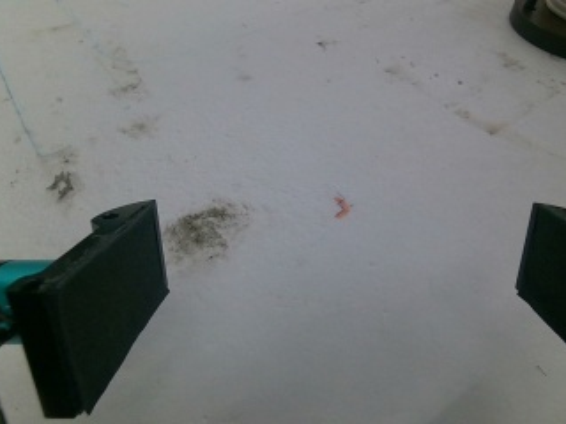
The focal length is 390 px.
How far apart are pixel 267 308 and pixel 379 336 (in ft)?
0.12

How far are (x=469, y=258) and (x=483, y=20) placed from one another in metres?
0.21

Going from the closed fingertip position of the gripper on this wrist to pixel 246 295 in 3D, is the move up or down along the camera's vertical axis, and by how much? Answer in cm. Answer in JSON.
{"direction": "down", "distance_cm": 2.1}

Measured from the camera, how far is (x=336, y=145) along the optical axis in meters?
0.18

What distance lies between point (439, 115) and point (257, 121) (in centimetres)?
9.3

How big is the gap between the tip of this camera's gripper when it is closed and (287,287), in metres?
0.03

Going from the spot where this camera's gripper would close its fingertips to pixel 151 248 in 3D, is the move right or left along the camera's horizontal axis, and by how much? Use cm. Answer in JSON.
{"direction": "left", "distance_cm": 4.7}

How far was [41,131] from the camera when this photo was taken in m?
0.19

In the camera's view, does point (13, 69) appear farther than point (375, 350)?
Yes

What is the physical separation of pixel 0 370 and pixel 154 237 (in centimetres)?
5.4

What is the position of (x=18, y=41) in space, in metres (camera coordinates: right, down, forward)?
(-0.167, -0.108, 0.252)

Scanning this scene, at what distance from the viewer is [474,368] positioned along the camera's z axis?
0.11 meters

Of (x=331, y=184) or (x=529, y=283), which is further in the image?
(x=331, y=184)

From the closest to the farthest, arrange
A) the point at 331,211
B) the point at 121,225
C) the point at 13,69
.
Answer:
the point at 121,225
the point at 331,211
the point at 13,69

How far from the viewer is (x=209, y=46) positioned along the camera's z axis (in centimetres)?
24.3

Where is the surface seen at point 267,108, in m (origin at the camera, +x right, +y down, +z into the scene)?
(-0.007, -0.053, 0.198)

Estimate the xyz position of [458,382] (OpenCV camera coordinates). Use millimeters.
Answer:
(51, 50, 108)

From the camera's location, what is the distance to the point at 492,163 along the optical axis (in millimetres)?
168

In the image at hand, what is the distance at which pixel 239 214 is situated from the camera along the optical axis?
0.501 ft

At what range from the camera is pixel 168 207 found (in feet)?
0.51

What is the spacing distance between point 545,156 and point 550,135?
0.060 ft

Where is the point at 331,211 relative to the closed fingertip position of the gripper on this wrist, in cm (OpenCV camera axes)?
(0.3, -0.8, 3.9)

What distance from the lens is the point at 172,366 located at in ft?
0.38

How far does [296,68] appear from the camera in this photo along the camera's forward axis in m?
0.23

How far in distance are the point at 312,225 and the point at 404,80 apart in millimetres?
119

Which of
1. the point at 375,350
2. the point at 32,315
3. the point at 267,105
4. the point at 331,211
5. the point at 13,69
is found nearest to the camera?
the point at 32,315
